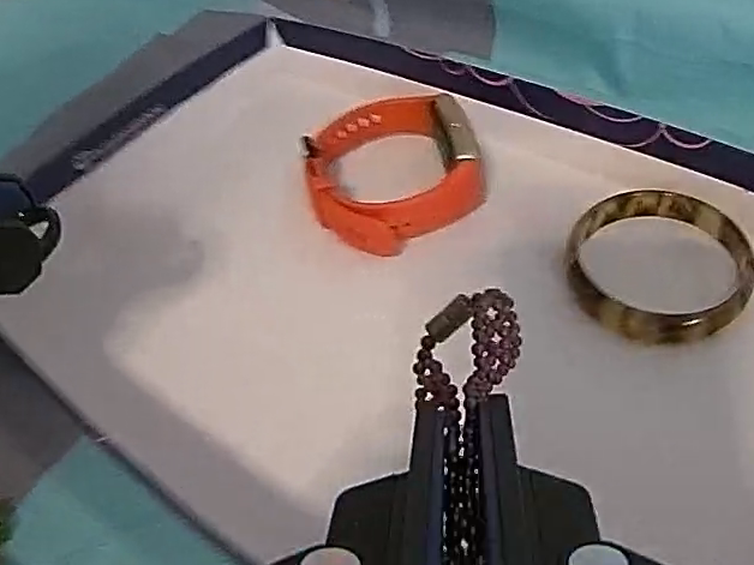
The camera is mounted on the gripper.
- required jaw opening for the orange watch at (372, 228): 6.0 cm
